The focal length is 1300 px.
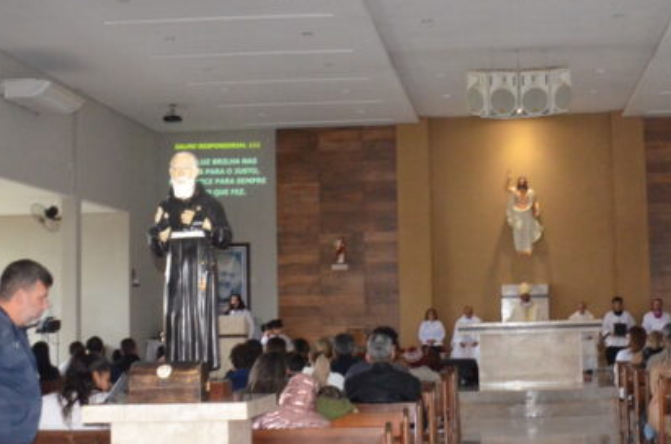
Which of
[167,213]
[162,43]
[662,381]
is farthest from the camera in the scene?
[162,43]

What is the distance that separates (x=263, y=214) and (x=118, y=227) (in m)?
2.25

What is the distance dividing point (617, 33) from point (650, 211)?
529 cm

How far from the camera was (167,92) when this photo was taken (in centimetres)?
1673

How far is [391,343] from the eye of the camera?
856 centimetres

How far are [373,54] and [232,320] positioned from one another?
4770 millimetres

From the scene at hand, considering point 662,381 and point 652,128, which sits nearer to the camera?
point 662,381

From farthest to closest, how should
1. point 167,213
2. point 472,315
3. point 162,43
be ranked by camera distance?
point 472,315 > point 162,43 > point 167,213

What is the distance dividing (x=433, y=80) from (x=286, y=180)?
365 cm

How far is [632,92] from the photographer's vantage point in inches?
688

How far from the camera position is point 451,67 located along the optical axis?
16.1m

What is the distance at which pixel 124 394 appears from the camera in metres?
4.79

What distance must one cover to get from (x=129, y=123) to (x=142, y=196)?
1.10 m

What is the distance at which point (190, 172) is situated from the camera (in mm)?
5328

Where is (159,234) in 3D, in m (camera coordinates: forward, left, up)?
(5.36, 0.70, -0.05)

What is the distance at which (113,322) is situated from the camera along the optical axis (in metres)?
18.3

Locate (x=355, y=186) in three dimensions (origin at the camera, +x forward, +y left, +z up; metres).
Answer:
(19.57, -0.30, 0.53)

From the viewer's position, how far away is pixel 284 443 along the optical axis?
554 cm

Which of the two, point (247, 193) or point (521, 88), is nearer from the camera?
point (521, 88)

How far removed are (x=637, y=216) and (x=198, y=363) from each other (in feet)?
49.3

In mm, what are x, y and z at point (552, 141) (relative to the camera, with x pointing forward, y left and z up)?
(19625, -3314, 1233)

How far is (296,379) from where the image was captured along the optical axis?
6091mm
